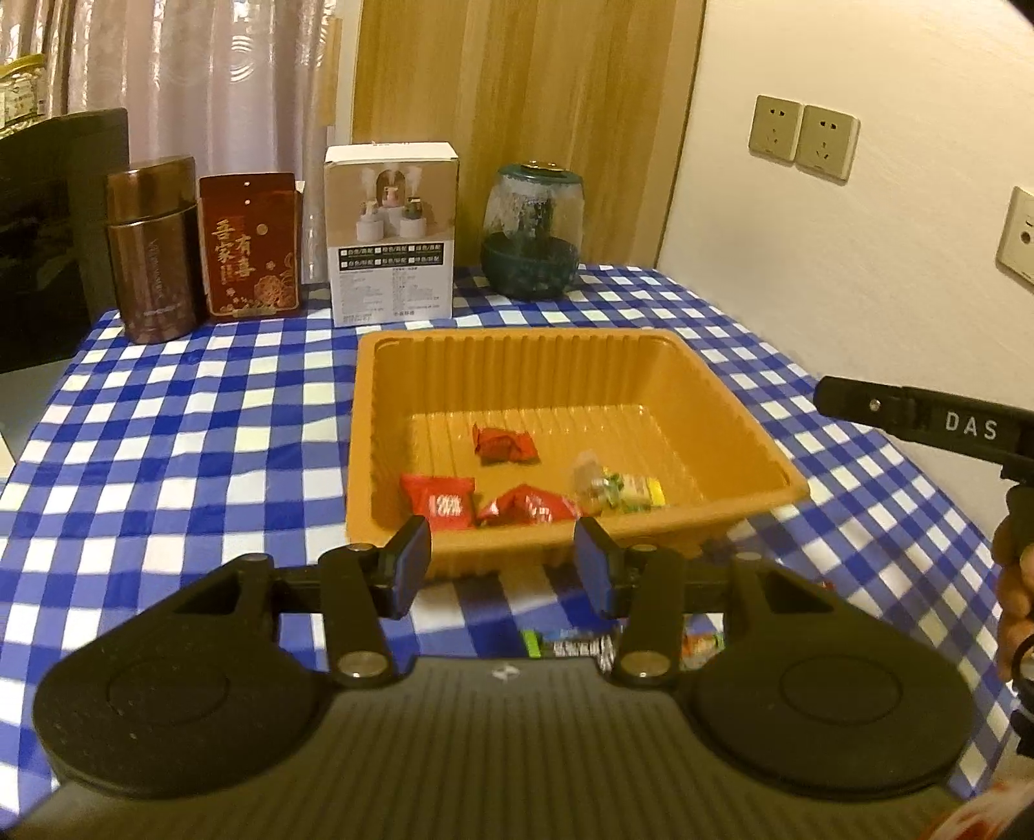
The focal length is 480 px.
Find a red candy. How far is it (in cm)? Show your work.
Location: (443, 500)
Edges: (411, 502), (472, 506)
Span in the image = sqrt((472 - 411)^2 + (506 - 502)^2) = 61 px
True span: about 3.7 cm
Depth = focal length * true span / span in the image = 480 * 3.7 / 61 = 29.1 cm
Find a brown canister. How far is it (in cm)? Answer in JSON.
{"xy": [152, 199], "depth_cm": 35.9}
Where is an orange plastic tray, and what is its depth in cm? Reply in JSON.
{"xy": [633, 398], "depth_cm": 42.6}
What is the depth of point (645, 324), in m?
0.586
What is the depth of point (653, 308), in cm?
63.1
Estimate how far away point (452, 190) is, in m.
0.449
